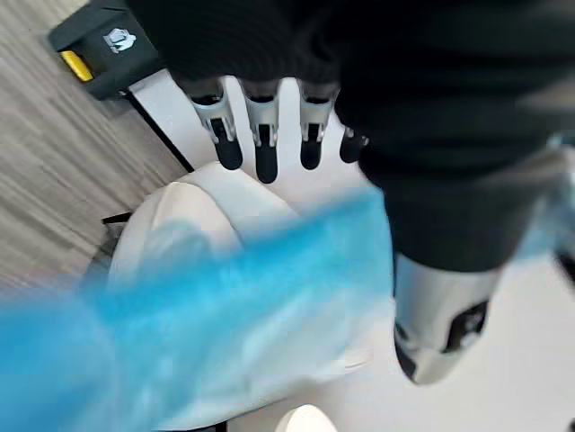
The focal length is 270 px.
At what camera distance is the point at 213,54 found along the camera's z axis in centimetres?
7.1

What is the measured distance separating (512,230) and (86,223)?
117.1 cm

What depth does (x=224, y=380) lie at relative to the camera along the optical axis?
0.12 m

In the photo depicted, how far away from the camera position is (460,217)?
0.05 meters

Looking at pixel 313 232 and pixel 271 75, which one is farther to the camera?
pixel 313 232

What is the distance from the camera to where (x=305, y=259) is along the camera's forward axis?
108mm

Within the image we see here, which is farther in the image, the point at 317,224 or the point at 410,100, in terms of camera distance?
the point at 317,224

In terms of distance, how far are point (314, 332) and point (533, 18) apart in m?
0.10

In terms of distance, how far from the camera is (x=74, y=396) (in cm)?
8.7

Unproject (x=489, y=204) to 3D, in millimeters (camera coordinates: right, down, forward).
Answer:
(34, -3, 49)

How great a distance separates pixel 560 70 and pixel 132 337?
0.13m

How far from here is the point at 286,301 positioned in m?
0.08

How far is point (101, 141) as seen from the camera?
1.20 m

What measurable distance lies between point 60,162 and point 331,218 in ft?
3.92

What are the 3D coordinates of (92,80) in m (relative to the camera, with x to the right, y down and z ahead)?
(-0.891, -0.616, 1.167)

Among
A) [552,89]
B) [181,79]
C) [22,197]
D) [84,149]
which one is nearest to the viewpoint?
[552,89]

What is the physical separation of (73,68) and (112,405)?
1.49 meters

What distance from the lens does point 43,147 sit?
0.89 m

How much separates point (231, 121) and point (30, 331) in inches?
4.33

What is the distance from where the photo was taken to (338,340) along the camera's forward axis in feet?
0.46

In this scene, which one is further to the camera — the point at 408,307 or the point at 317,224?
the point at 317,224

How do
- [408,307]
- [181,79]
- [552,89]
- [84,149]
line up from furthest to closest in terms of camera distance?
1. [84,149]
2. [181,79]
3. [408,307]
4. [552,89]

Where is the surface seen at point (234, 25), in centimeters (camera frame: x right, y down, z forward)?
(-1.4, -4.4, 6.1)
